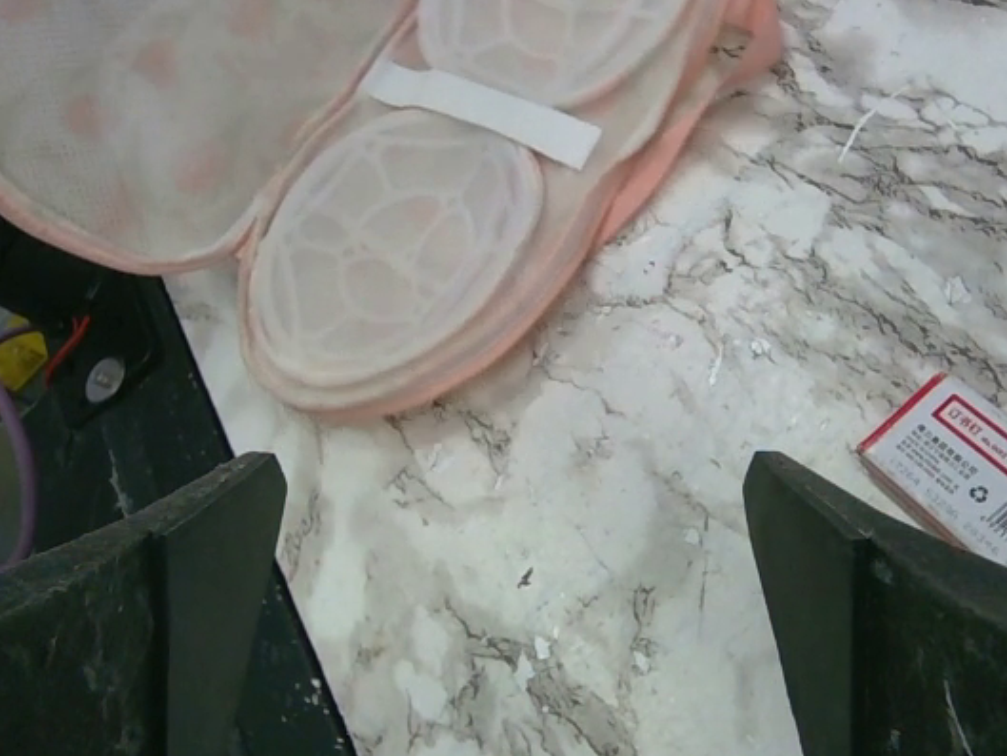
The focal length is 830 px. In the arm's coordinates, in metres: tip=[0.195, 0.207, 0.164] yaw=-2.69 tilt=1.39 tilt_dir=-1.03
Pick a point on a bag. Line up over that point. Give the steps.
Bag: pixel (364, 96)
Where the gripper would land: (721, 615)
Offset right in the picture ≈ -0.142 m
Offset up in the picture ≈ 0.262 m
Picture right, in the arm's axes = (cos(yaw), sin(yaw)) = (cos(-2.69), sin(-2.69)) = (-0.900, -0.436)
Picture up, in the arm's axes = (-sin(yaw), cos(yaw)) = (0.436, -0.900)
Move = offset right × picture right + offset up × picture up = -0.142 × (-0.900, -0.436) + 0.262 × (0.436, -0.900) = (0.242, -0.174) m
Target = tip + move = (0.195, 0.207) + (0.242, -0.174) = (0.437, 0.033) m
Length of the move = √(0.242² + (-0.174)²) = 0.298 m
Already lined up (within 0.02 m)? 0.298 ≥ 0.02, so no
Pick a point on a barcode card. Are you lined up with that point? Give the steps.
Barcode card: pixel (975, 477)
Where the gripper would land: (721, 615)
Offset right in the picture ≈ 0.084 m
Offset up in the picture ≈ 0.029 m
Picture right, in the arm's axes = (cos(yaw), sin(yaw)) = (cos(-2.69), sin(-2.69)) = (-0.900, -0.436)
Picture up, in the arm's axes = (-sin(yaw), cos(yaw)) = (0.436, -0.900)
Move = offset right × picture right + offset up × picture up = 0.084 × (-0.900, -0.436) + 0.029 × (0.436, -0.900) = (-0.063, -0.063) m
Target = tip + move = (0.195, 0.207) + (-0.063, -0.063) = (0.132, 0.144) m
Length of the move = √((-0.063)² + (-0.063)²) = 0.089 m
Lined up (within 0.02 m)? 0.089 ≥ 0.02, so no
